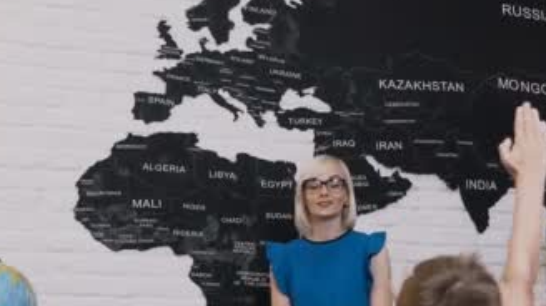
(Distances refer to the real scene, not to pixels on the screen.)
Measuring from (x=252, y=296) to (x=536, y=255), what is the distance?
2.73 meters

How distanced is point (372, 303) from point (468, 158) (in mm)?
1062

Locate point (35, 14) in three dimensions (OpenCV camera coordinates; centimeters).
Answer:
(-89, -52, 421)

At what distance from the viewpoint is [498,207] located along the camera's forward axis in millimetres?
4767

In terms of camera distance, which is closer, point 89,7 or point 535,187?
point 535,187

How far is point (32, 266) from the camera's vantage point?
4.05m

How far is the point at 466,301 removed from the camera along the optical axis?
1.47 meters

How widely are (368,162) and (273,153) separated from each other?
16.4 inches

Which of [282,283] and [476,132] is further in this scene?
[476,132]

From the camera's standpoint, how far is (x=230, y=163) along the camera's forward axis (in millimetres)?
4357

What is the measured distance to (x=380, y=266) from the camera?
157 inches

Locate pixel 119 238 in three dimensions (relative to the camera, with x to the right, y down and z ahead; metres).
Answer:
(-0.57, 0.32, 4.16)

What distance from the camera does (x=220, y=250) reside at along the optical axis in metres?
4.28

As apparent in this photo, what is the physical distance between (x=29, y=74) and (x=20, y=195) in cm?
46

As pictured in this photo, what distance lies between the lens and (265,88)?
175 inches

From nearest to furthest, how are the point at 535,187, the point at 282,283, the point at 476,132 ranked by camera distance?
the point at 535,187, the point at 282,283, the point at 476,132

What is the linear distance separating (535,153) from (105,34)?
2908 mm

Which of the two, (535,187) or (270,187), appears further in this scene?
(270,187)

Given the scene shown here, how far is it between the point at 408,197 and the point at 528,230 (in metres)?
3.02

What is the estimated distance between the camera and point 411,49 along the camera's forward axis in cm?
475

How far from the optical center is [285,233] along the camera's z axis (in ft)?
14.4

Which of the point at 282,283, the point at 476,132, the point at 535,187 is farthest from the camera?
the point at 476,132

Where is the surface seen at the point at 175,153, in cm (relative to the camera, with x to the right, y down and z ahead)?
(-37, 0, 428)
